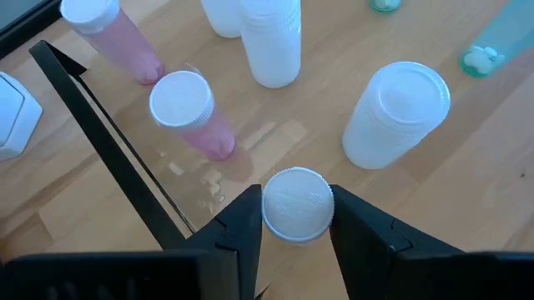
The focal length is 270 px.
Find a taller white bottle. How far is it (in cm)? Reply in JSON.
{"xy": [271, 37], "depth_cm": 13.6}
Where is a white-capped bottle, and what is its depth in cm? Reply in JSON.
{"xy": [298, 204], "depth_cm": 9.7}
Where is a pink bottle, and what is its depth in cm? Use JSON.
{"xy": [193, 115], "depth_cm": 11.1}
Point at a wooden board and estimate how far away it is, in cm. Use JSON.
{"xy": [467, 192], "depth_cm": 28.7}
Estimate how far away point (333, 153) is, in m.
0.163
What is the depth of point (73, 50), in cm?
38.4
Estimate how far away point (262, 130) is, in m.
0.171
